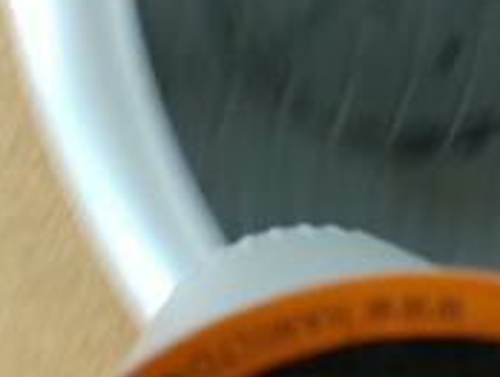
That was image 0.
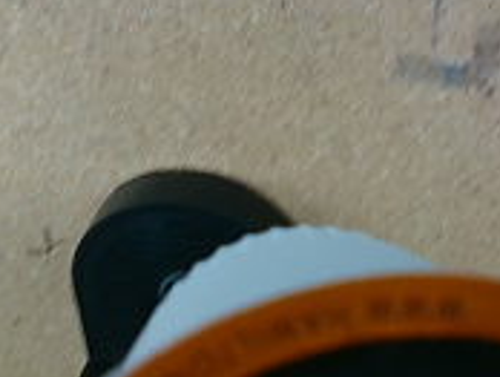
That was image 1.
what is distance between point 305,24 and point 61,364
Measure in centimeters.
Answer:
27.0
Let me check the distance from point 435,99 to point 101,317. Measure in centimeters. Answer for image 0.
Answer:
27.3
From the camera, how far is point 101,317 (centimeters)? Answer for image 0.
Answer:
39.0
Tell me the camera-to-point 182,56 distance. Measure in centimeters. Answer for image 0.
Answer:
14.7
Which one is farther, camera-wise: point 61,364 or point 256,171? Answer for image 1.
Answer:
point 61,364
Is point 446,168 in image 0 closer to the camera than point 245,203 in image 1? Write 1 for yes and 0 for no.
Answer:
1
